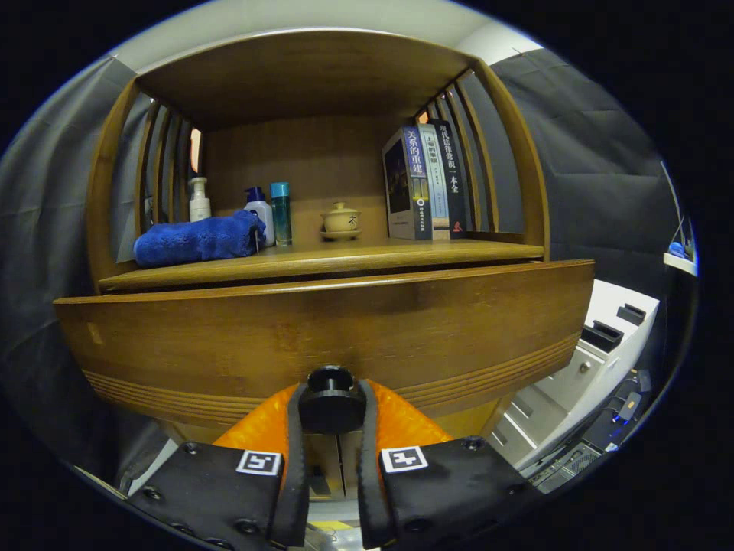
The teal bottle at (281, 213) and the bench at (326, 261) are 11.5 inches apart.
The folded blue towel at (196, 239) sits 9.4 inches from the camera.
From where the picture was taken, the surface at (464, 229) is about 16.0 inches away.
